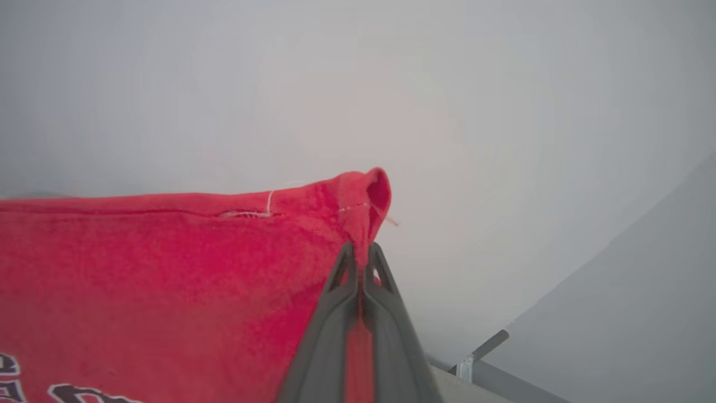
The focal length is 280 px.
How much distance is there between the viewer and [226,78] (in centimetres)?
37.4

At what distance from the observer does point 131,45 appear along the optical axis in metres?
0.37

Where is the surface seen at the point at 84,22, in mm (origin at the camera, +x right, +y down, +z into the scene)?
(-382, -251, 366)

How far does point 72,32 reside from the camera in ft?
1.25

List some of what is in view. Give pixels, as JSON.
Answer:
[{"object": "metal bracket", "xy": [475, 357]}]

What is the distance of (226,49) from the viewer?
1.135 feet

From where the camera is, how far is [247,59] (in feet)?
1.15

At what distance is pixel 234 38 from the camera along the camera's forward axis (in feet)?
1.10

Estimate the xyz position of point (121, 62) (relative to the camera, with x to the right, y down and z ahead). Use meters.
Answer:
(-0.346, -0.203, 0.392)

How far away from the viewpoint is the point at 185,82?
39.0 cm

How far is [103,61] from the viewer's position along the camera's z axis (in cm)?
39.7
